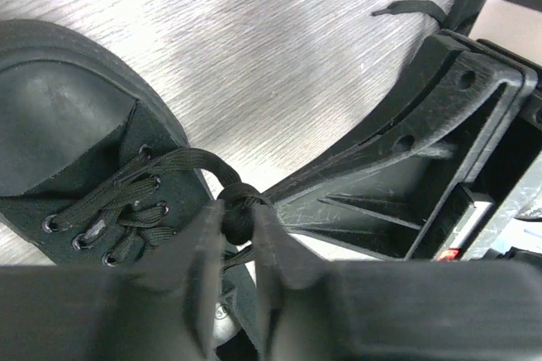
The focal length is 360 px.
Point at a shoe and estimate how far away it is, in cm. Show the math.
Position in the image: (75, 159)
Edges: (14, 231), (152, 90)
Apparent size = √((152 - 14)² + (231 - 90)²) = 197 px
Real size ≈ 8.3 cm
Distance = focal length · real size / apparent size = 360 · 8.3 / 197 = 15.2 cm
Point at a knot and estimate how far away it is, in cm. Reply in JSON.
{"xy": [240, 196], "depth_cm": 15.8}
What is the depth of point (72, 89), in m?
0.134
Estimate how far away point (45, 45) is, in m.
0.127
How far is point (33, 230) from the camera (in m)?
0.145
